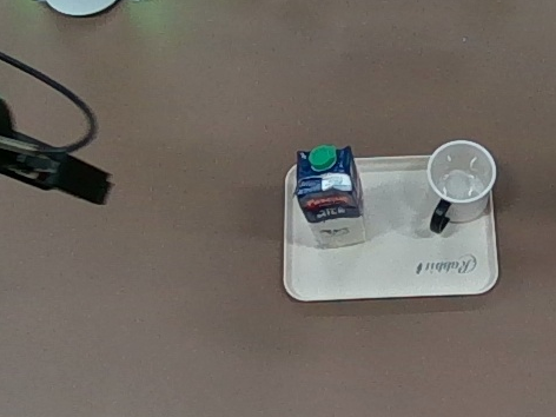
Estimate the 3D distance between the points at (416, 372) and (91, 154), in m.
0.61
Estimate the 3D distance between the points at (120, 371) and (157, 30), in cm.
56.5
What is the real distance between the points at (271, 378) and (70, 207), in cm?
41.1
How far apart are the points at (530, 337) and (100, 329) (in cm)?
60.6
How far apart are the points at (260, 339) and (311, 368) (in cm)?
8.4
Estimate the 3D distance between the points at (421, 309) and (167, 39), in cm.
60.8
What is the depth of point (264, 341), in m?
1.09
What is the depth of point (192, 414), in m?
1.06
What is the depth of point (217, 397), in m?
1.06
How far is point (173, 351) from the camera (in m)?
1.08
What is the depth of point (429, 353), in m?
1.07
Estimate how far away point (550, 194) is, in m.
1.16
